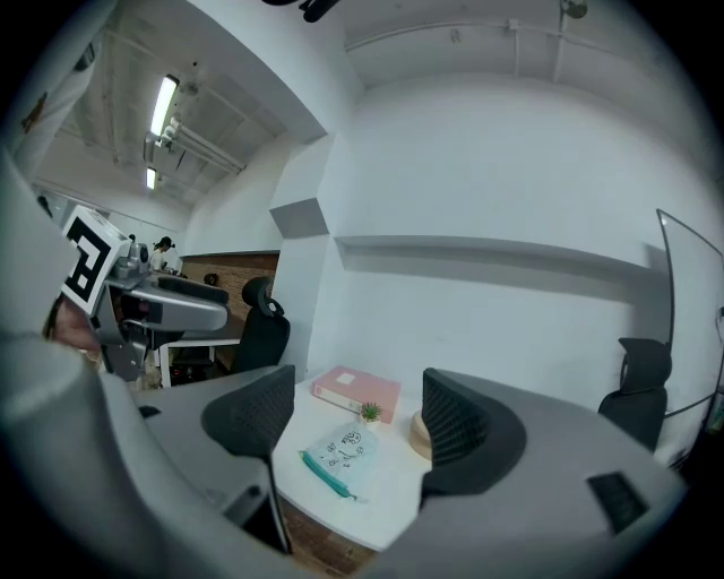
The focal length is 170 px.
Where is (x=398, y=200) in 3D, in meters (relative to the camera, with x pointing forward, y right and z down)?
(0.764, 0.179, -0.409)

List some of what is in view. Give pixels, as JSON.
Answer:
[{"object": "pouch", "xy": [338, 451]}]

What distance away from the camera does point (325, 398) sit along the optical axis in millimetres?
569

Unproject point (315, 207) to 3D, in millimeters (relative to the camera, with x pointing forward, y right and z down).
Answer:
(812, -239, -398)

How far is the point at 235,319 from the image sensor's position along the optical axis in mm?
1532

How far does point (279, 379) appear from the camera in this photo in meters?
0.076

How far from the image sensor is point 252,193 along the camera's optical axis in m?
1.665

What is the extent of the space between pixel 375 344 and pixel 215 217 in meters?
3.236

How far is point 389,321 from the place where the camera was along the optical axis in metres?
0.859

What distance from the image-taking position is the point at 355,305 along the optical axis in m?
0.960

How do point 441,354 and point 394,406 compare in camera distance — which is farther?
point 441,354

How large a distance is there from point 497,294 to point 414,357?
49.0cm

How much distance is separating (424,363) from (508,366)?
39.2 cm

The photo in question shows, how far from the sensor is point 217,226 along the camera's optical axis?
207.7 cm

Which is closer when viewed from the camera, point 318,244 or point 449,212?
point 449,212

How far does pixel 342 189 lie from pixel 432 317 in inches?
34.12

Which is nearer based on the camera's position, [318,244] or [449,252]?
[449,252]

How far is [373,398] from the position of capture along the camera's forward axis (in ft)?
1.807
